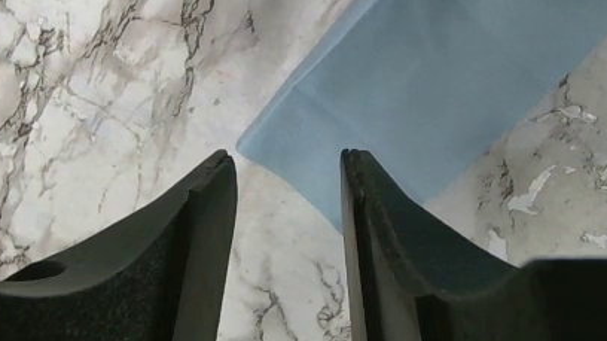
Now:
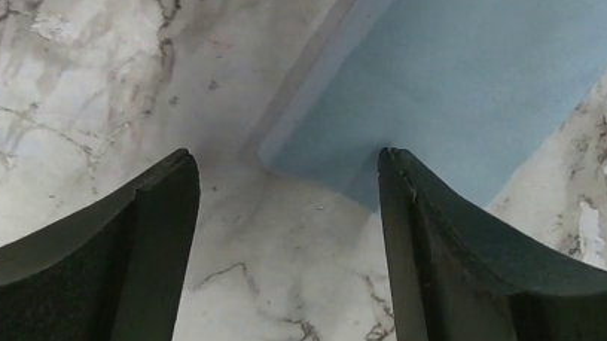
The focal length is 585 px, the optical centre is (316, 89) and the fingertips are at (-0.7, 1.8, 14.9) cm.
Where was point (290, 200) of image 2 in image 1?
[264, 192]
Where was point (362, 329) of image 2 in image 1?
[314, 308]
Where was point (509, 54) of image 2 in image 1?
[425, 103]
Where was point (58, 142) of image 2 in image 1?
[121, 129]
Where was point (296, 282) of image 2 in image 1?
[267, 258]
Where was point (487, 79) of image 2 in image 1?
[408, 121]
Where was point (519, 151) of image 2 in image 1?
[436, 182]
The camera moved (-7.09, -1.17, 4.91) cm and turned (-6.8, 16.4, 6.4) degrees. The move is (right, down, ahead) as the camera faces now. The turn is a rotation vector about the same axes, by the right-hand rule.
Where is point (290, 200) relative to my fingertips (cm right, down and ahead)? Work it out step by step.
Same point in image 1: (264, 192)
Lens distortion: small
Corrected for the turn = (264, 192) rotated by (6.8, -16.4, -6.4) degrees = (97, 141)
Shift in x = 97 - 290 = -193 px
Pixels from centre = 97 - 316 = -219 px
Depth = (focal length * move right - pixels from centre * move ahead) / shift = (585 * (-7.09) - (-219) * 4.91) / (-193) = (-4147.65 - (-1075.29)) / (-193) = -3072.36 / (-193) = 15.9 cm
Right of the camera = (x - centre x) * depth / focal length = (290 - 316) * 15.9 / 585 = -0.7 cm
Down from the camera = (y - centre y) * depth / focal length = (200 - 89) * 15.9 / 585 = 3.0 cm
From the fingertips = (right, down, depth) - fingertips = (-0.7, 3.0, 15.9) - (-0.7, 1.8, 14.9) = (0.0, 1.2, 1.0) cm
Would closing now pinch that exact spot? maybe
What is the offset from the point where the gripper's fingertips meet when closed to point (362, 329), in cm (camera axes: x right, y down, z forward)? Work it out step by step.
Same point in image 1: (314, 308)
Lens distortion: small
Corrected for the turn = (314, 308) rotated by (6.8, -16.4, -6.4) degrees = (166, 246)
Shift in x = 166 - 362 = -196 px
Pixels from centre = 166 - 316 = -150 px
Depth = (focal length * move right - pixels from centre * move ahead) / shift = (585 * (-7.09) - (-150) * 4.91) / (-196) = (-4147.65 - (-736.5)) / (-196) = -3411.15 / (-196) = 17.4 cm
Right of the camera = (x - centre x) * depth / focal length = (362 - 316) * 17.4 / 585 = 1.4 cm
Down from the camera = (y - centre y) * depth / focal length = (329 - 89) * 17.4 / 585 = 7.1 cm
From the fingertips = (right, down, depth) - fingertips = (1.4, 7.1, 17.4) - (-0.7, 1.8, 14.9) = (2.1, 5.3, 2.5) cm
Would closing now pinch that exact spot? no
